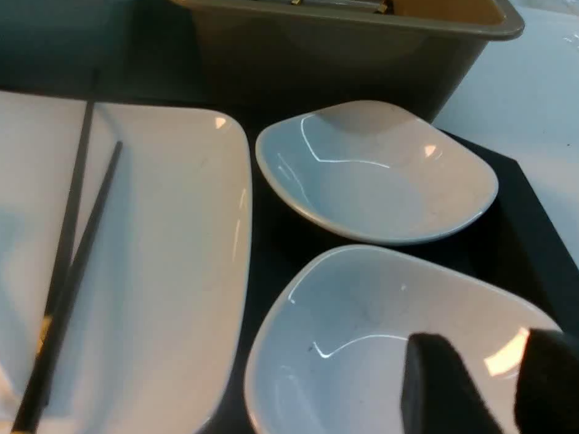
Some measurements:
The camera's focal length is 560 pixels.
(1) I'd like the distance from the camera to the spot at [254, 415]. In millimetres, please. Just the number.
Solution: 200
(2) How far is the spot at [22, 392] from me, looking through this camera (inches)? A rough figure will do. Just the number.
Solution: 9
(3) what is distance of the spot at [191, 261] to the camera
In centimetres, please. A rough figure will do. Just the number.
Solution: 28
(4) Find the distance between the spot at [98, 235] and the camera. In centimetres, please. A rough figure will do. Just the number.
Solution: 29
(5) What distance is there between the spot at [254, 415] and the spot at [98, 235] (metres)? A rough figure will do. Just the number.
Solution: 0.14
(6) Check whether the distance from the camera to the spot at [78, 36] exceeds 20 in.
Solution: No
